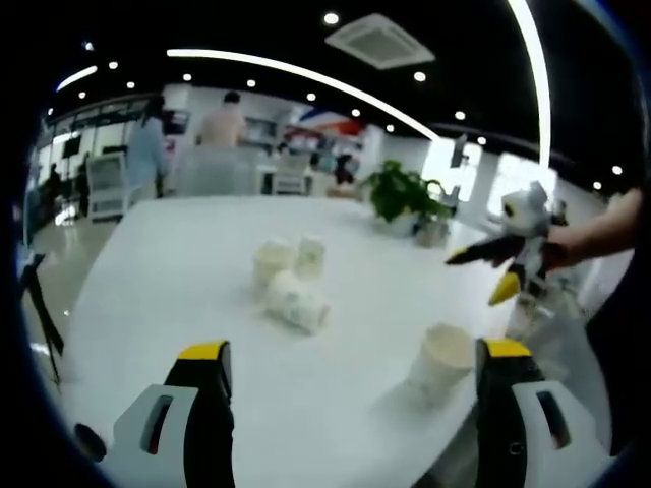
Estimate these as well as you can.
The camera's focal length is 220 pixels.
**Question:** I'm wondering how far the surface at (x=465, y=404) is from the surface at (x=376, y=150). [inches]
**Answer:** About 281.4 inches.

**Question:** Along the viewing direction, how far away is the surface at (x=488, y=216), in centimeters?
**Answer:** About 454.4 centimeters.

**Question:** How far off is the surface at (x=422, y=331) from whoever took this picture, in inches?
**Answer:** About 14.1 inches.

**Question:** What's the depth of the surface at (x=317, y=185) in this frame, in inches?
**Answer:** About 119.5 inches.

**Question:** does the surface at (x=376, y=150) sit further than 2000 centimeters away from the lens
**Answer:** No.

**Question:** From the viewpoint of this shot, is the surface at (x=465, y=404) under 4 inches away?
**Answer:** No.

